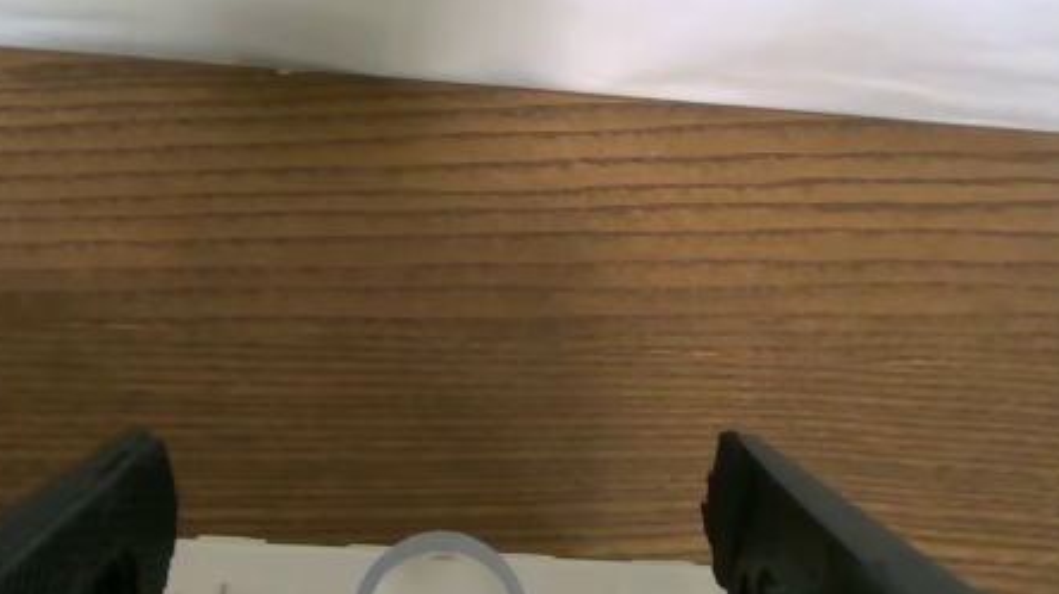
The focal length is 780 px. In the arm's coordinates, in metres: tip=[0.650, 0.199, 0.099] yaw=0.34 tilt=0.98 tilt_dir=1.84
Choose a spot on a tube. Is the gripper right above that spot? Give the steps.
Tube: pixel (440, 547)
Where the gripper would land: (394, 558)
Gap right in the picture ≈ 0.011 m
Gap up in the picture ≈ 0.002 m
Picture right, in the arm's axes = (cos(yaw), sin(yaw)) = (cos(0.34), sin(0.34)) = (0.943, 0.333)
Picture up, in the arm's axes = (-sin(yaw), cos(yaw)) = (-0.333, 0.943)
Move = gap right * picture right + gap up * picture up = 0.011 * (0.943, 0.333) + 0.002 * (-0.333, 0.943) = (0.010, 0.006) m
Goal = tip + move = (0.650, 0.199) + (0.010, 0.006) = (0.660, 0.205) m
Distance to move = sqrt(0.010^2 + 0.006^2) = 0.012 m
Lined up (within 0.02 m)? 0.012 < 0.02, so yes
